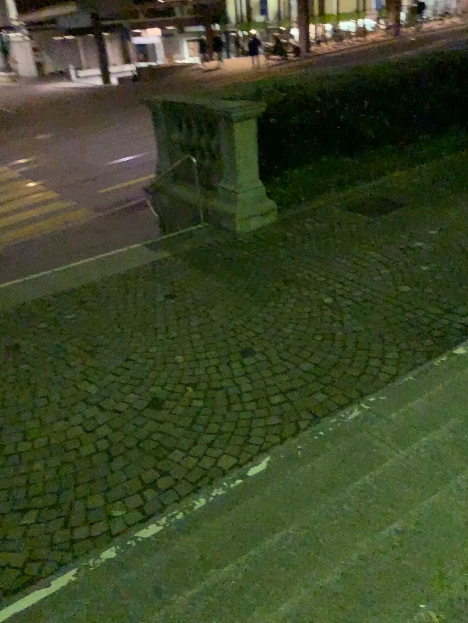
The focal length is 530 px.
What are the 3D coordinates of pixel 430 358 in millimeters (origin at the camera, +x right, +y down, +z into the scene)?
(1387, 335, 3770)

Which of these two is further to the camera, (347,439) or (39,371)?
(39,371)

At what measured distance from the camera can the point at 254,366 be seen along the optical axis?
3.97m

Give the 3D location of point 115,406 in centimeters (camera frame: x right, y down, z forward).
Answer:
(-82, 66, 367)

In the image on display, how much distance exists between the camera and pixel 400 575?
1.77 m

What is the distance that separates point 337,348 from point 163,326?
1.51 meters

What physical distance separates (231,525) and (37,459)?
1.49 metres

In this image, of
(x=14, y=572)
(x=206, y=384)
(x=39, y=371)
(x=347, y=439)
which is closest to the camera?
(x=14, y=572)

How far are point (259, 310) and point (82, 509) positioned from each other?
2.38m

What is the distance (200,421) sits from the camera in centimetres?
345

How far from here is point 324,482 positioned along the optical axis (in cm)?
254

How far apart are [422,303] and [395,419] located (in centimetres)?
187

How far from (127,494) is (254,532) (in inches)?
36.9

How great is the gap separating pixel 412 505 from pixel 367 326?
7.63ft

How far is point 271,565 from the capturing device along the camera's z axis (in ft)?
6.65

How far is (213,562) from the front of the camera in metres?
2.19

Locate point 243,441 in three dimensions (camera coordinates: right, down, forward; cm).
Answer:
(6, 79, 324)

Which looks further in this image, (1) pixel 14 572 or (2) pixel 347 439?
(2) pixel 347 439

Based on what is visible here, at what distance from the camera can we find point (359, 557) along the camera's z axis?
6.15ft

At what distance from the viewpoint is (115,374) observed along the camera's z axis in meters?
4.02

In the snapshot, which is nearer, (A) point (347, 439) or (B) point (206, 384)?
(A) point (347, 439)

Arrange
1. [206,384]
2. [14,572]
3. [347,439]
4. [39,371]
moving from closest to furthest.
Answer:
[14,572] < [347,439] < [206,384] < [39,371]

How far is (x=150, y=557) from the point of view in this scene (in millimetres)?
2356
